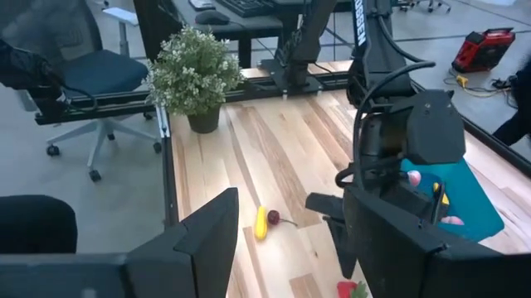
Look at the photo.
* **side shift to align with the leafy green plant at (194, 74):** left 5.4 in
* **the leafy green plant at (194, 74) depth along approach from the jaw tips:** 15.6 in
